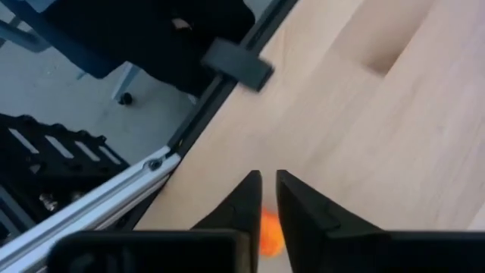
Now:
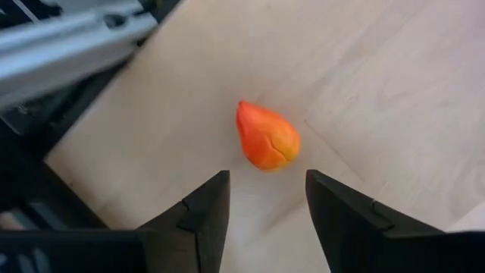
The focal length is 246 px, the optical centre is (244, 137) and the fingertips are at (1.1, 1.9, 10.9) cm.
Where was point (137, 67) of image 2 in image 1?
[169, 190]
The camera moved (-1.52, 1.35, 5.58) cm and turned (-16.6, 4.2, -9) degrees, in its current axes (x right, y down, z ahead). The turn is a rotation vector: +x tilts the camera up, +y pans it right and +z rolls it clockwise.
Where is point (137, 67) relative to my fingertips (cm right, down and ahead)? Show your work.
In image 1: (169, 190)
Lens distortion: small
With the camera's turn undone = (169, 190) rotated by (16.6, -4.2, 9) degrees = (148, 105)
Disparity in y = 105 - 67 = 38 px
Pixels from centre = 105 - 137 = -32 px
Depth = (focal length * move down - pixels from centre * move ahead) / disparity = (246 * 1.35 - (-32) * 5.58) / 38 = (332.1 - (-178.56)) / 38 = 510.66 / 38 = 13.4 cm
Right of the camera = (x - centre x) * depth / focal length = (137 - 244) * 13.4 / 246 = -5.8 cm
Down from the camera = (y - centre y) * depth / focal length = (67 - 137) * 13.4 / 246 = -3.8 cm
From the fingertips = (right, down, depth) - fingertips = (-5.8, -3.8, 13.4) - (1.1, 1.9, 10.9) = (-6.9, -5.7, 2.5) cm
Between the fingers? no
